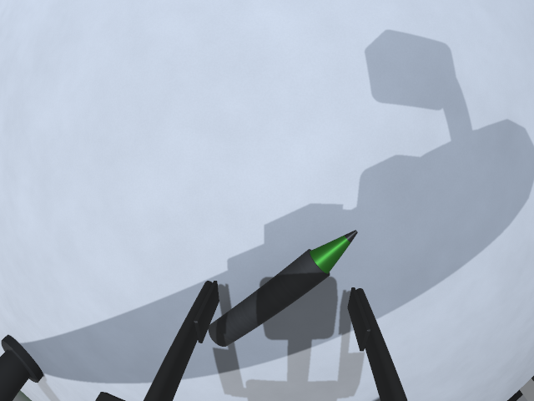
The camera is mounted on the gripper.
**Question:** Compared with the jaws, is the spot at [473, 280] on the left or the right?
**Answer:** Right

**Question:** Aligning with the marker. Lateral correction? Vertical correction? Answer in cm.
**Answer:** 0.2 centimetres to the left and 0.1 centimetres up

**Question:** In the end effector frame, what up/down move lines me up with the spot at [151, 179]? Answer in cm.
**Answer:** 5.5 centimetres up

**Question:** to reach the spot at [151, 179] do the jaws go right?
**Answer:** No

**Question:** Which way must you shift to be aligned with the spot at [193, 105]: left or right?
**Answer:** Left

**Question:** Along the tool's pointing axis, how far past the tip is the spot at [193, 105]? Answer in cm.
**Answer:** 1.6 centimetres

